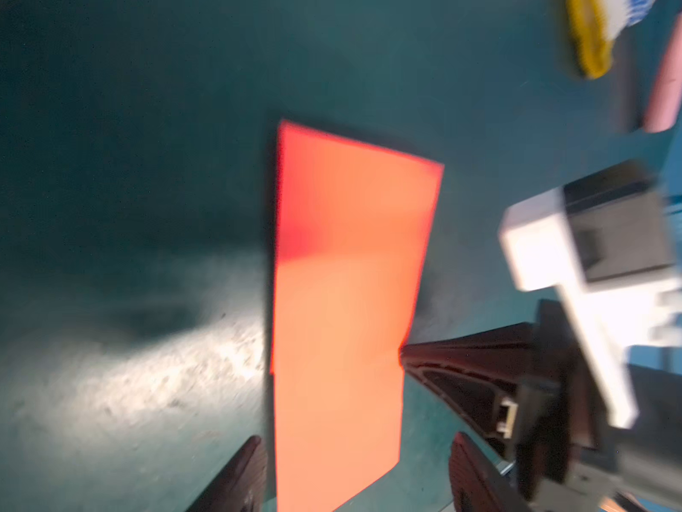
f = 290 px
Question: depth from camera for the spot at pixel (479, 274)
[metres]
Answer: approximately 0.220 m

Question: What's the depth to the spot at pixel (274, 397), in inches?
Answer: approximately 5.9 in

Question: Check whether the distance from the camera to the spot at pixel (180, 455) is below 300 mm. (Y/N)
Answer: Y

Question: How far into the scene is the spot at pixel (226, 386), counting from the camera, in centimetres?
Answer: approximately 13.5 cm

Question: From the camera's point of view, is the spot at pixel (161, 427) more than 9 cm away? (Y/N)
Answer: Y

